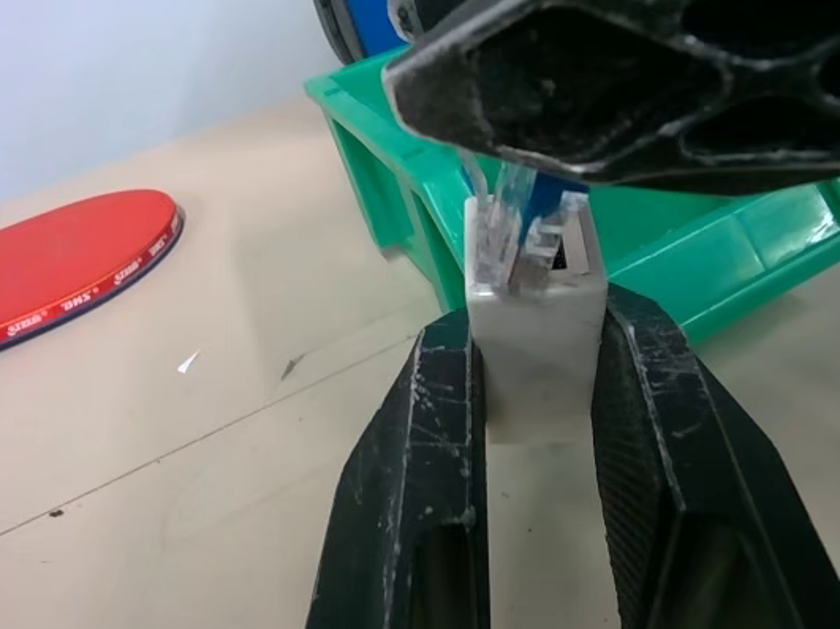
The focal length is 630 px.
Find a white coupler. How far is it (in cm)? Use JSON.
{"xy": [535, 331], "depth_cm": 8.0}
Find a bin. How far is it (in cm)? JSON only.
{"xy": [731, 244], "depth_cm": 16.6}
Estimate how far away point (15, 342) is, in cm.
28.9
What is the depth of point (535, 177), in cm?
7.0
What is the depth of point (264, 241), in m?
0.327
